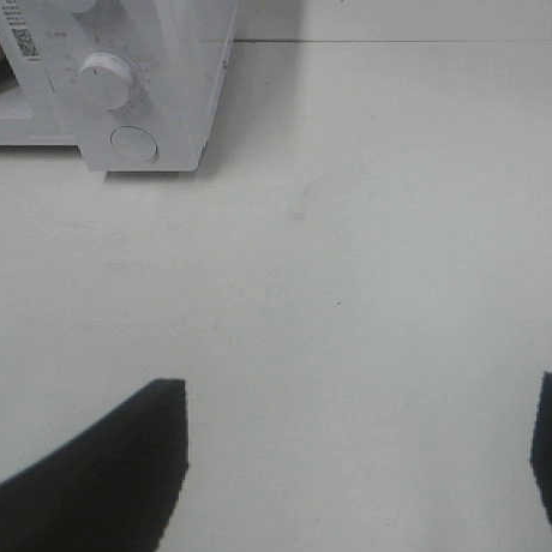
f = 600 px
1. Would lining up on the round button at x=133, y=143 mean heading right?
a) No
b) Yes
a) No
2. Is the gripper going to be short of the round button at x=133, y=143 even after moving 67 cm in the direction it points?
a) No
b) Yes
a) No
